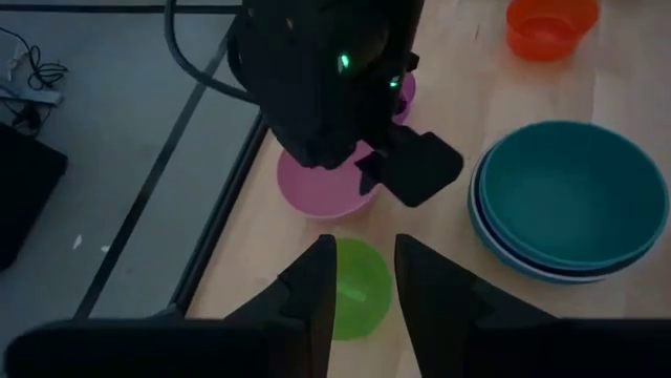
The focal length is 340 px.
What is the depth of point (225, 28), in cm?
190.6
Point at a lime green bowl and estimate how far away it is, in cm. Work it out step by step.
Pixel: (356, 294)
Opposite edges: (361, 337), (364, 242)
Span in pixels = √((364 − 361)² + (337 − 242)²) = 95 px
Real span ≈ 11.5 cm
Distance = focal length × real span ÷ span in pixels = 340 × 11.5 ÷ 95 = 41.2 cm
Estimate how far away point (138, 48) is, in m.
2.008
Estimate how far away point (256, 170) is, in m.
0.558
